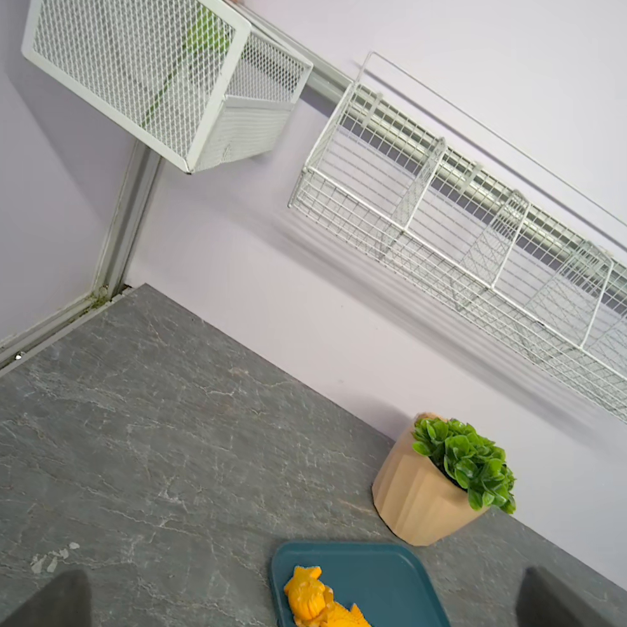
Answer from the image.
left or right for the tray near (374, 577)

Easy: right.

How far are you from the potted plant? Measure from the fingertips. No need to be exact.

Something like 44 cm.

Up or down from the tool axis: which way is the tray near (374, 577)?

You'd move down.

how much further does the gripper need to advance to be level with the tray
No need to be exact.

I'd say 27 cm.

